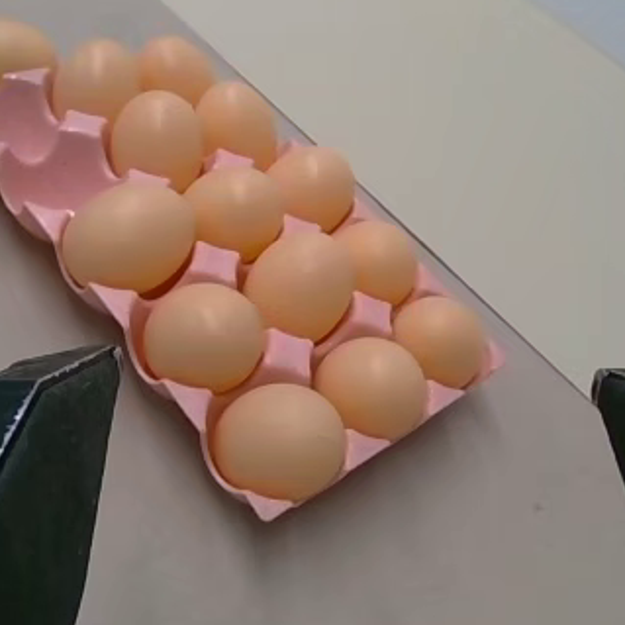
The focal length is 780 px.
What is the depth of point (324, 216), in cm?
33.3
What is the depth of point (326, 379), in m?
0.273
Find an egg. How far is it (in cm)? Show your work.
Location: (281, 441)
Opposite edges: (212, 442), (345, 442)
Size in pixels = 345 - 212 = 133 px
Real size: about 4.3 cm
Depth = focal length * real size / size in pixels = 780 * 4.3 / 133 = 25.2 cm
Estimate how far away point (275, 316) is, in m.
0.282
